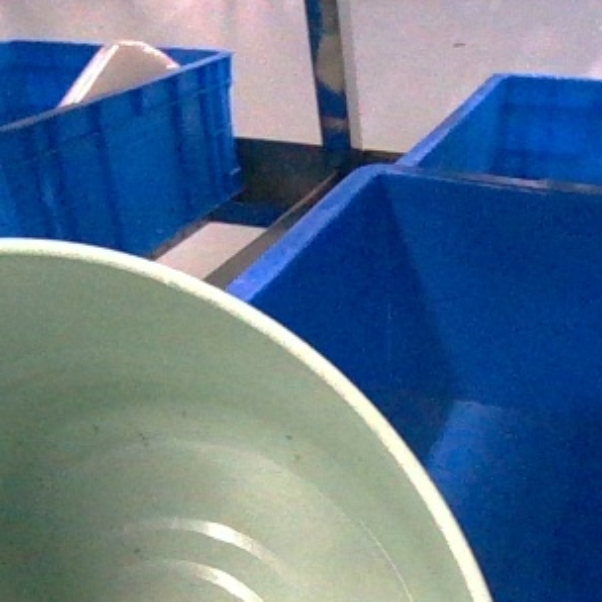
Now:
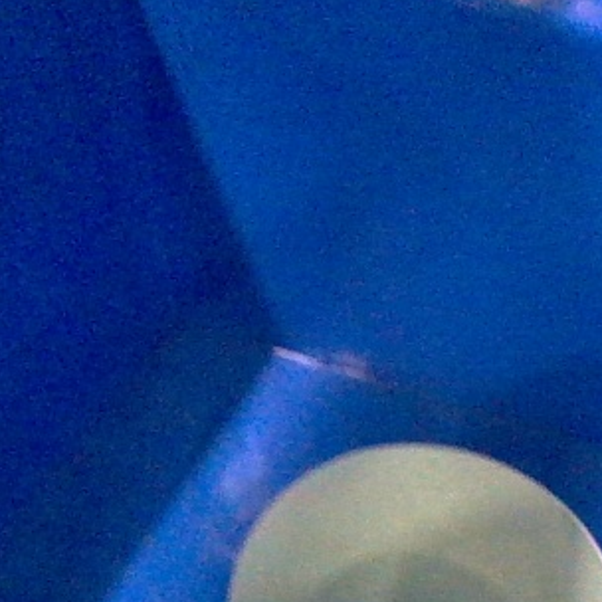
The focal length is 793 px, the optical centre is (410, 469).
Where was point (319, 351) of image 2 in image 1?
[483, 397]
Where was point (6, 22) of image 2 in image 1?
[356, 232]
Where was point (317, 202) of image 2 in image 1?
[487, 308]
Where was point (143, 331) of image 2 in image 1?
[385, 391]
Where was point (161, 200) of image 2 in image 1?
[396, 316]
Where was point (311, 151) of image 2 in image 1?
[485, 280]
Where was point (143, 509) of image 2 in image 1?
hidden
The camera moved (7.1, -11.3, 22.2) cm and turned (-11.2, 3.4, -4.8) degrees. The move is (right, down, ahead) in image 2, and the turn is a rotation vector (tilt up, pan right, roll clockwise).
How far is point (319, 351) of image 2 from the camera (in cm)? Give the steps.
Match in image 1: (483, 397)
Lens distortion: small
Without the rotation = (483, 397) rotated by (11.2, -3.4, 4.8) degrees = (450, 241)
Parallax in x = 450 - 319 = 131 px
Pixels from centre = 450 - 410 = 40 px
Depth = (focal length × move right - pixels from centre × move ahead) / parallax = (793 × 7.1 - 40 × 22.2) / 131 = (5630.3 - 888) / 131 = 4742.3 / 131 = 36.2 cm
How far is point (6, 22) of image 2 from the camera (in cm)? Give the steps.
Match in image 1: (356, 232)
Lens distortion: too large to triangulate
Depth by eye ≈ 22.5 cm
